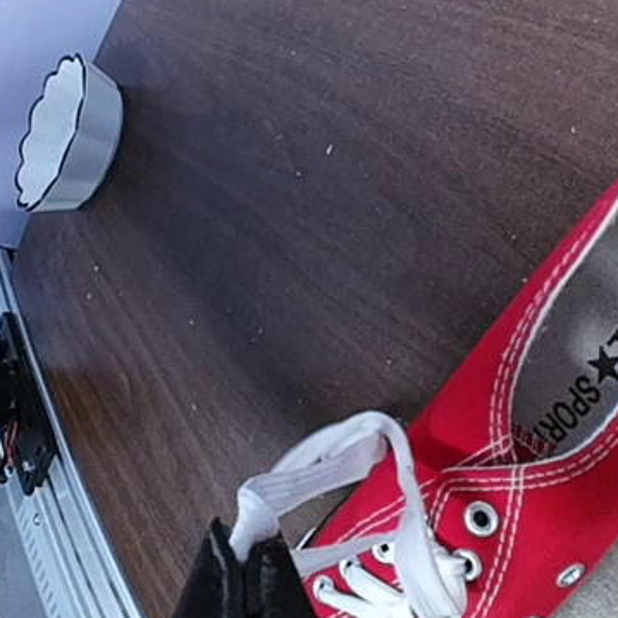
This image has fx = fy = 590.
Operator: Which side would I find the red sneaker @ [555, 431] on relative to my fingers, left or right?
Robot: Looks like right.
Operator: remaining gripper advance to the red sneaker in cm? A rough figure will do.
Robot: Roughly 5 cm ahead of the tips.
